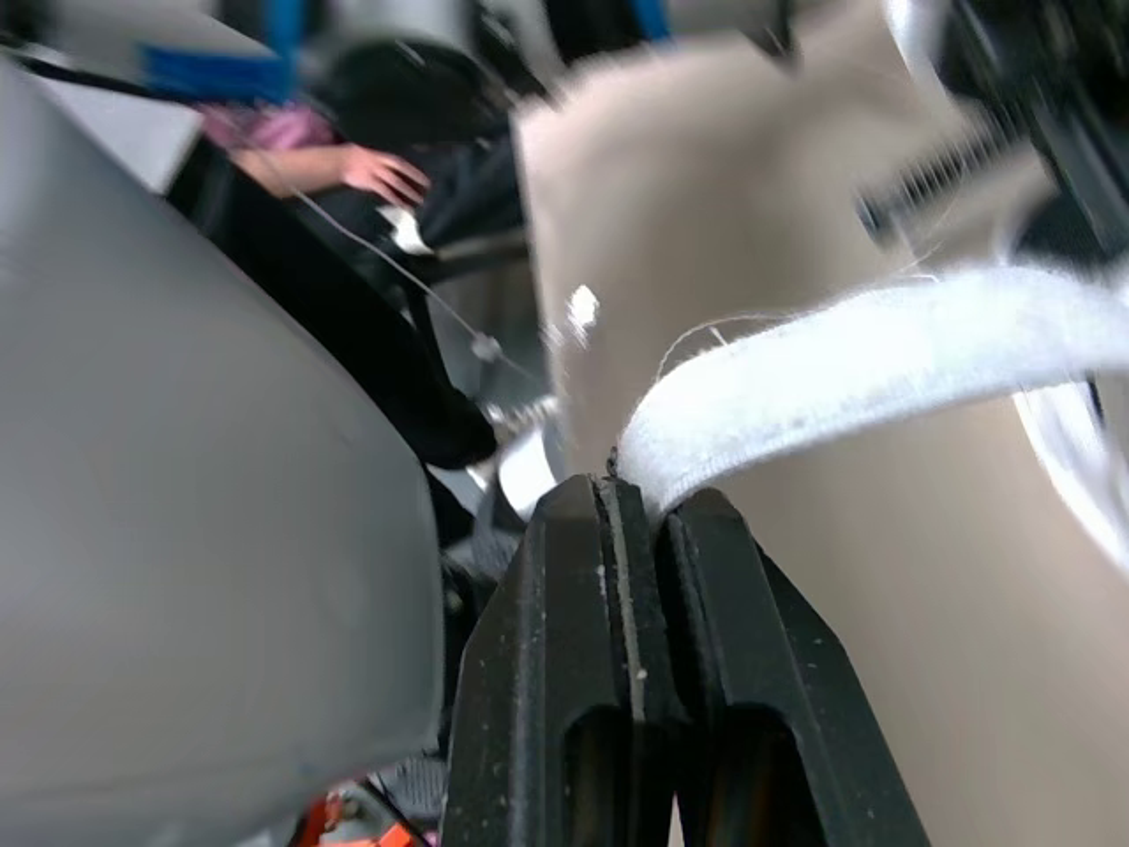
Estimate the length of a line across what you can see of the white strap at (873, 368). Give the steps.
Real size: about 1.5 cm
Edge pixels: (852, 297), (889, 421)
Size in the image = sqrt((889 - 852)^2 + (421 - 297)^2) = 129 px
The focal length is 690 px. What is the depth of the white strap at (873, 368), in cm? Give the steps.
Depth = focal length * real size / size in the image = 690 * 1.5 / 129 = 8.0 cm
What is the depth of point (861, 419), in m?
0.07
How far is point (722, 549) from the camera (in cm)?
6.9
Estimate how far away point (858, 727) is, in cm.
5.8
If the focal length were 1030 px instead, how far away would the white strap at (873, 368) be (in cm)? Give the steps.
Depth = focal length * real size / size in the image = 1030 * 1.5 / 129 = 12.0 cm
